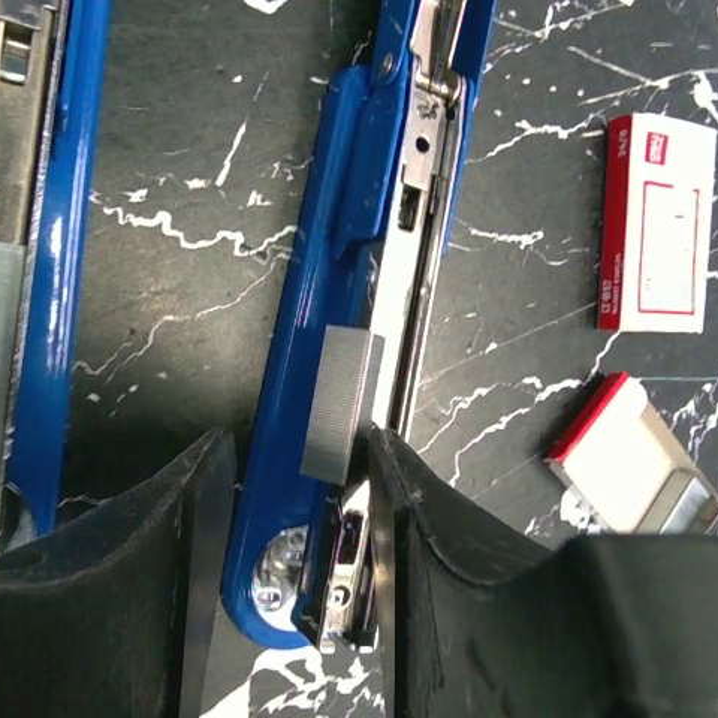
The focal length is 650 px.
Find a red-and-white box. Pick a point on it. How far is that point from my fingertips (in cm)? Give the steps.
Where the fingertips would meet: pixel (297, 442), depth ≈ 14.9 cm
Red-and-white box: pixel (663, 148), depth ≈ 20.7 cm
Forward = object depth − fingertip depth = 20.7 − 14.9 = 5.8 cm
Right of the fingertips ≈ 11.4 cm
Down from the fingertips ≈ -8.7 cm
Total distance = √(forward² + right² + down²) = √(5.8² + 11.4² + (-8.7)²) = 15.5 cm
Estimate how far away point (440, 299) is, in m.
0.189
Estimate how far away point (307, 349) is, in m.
0.161
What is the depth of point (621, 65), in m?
0.211
